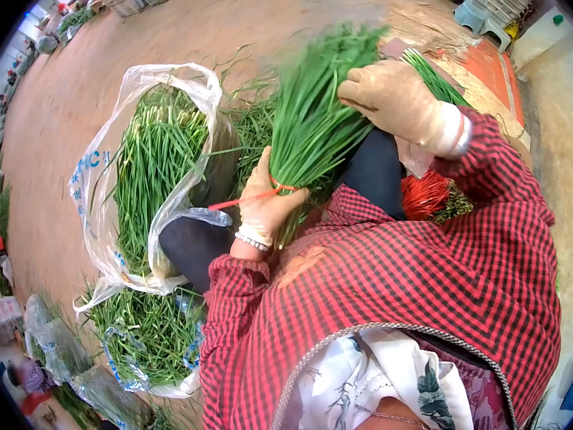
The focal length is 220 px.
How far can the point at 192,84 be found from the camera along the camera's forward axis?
0.393 m

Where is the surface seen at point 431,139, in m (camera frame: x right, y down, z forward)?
(0.152, -0.081, 0.185)

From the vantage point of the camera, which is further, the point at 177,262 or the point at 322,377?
the point at 177,262

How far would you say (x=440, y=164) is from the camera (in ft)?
0.705

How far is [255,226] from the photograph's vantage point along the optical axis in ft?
1.126

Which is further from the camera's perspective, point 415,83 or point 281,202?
point 281,202

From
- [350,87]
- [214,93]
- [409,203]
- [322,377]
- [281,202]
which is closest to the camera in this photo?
[322,377]

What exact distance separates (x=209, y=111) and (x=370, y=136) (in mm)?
323

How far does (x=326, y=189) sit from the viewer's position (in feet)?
2.312

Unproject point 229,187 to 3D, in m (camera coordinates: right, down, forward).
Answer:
(-0.187, -0.090, 0.705)

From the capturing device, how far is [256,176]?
1.186ft

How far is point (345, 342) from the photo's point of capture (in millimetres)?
180

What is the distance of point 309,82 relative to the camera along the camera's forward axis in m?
0.297

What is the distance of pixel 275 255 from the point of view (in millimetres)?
423

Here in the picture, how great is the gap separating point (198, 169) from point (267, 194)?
18.8cm

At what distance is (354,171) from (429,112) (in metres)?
0.234

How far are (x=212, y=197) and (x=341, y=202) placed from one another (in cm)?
35.5

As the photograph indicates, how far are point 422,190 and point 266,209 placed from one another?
65.9 cm

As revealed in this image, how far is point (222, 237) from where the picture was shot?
489 mm

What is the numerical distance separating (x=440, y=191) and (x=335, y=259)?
2.355 ft

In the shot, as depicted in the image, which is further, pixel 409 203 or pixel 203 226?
pixel 409 203

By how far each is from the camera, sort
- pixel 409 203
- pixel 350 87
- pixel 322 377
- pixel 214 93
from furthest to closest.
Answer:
pixel 409 203 → pixel 214 93 → pixel 350 87 → pixel 322 377

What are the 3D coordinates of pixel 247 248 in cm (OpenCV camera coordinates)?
(-6.0, 5.2, 33.3)
